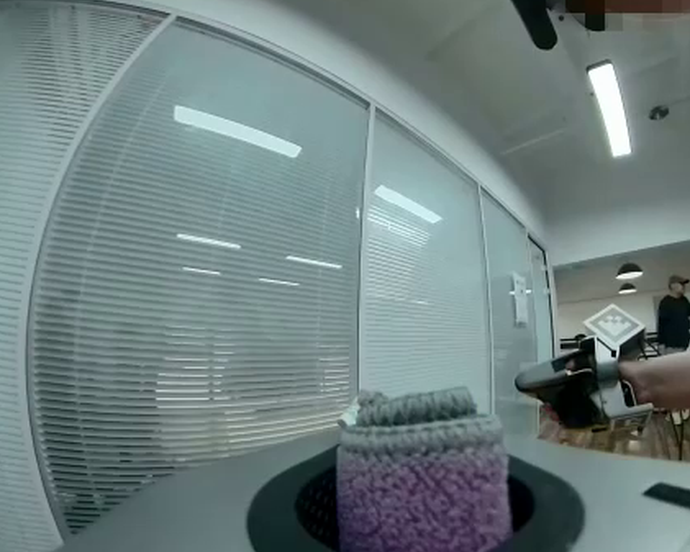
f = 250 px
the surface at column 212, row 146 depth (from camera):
81.3 cm
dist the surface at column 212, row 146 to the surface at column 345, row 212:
55.9 cm
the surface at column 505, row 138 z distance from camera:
249.7 cm
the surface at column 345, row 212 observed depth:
105.5 cm
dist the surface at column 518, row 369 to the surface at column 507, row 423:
48.3 cm
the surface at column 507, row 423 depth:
144.1 cm
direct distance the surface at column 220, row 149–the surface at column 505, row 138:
319.4 cm
